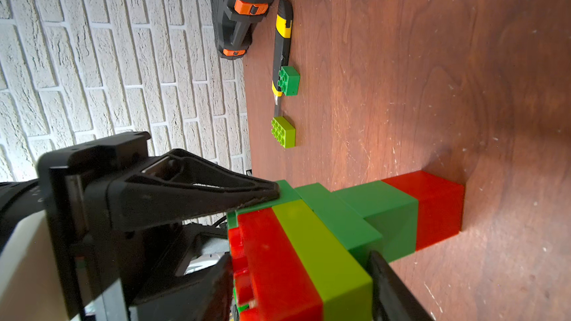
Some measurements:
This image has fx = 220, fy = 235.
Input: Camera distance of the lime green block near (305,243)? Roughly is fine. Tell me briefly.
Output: I'd say 9 cm.
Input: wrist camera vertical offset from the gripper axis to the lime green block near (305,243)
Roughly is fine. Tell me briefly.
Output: Approximately 1 cm up.
